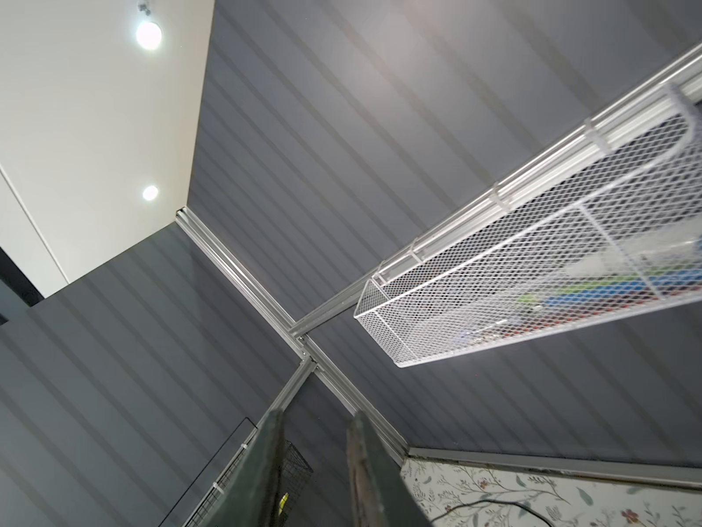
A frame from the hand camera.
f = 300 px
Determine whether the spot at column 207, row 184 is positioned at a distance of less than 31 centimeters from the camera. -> No.
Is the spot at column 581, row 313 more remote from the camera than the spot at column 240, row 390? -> No.
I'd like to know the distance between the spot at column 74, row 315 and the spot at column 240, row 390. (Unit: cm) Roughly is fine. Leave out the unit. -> 42
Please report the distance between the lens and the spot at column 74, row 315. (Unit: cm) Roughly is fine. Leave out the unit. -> 61
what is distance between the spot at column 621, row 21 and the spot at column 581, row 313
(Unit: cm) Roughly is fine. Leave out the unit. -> 23
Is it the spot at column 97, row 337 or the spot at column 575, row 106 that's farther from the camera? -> spot at column 97, row 337
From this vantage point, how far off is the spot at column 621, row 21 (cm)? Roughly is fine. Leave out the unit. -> 27
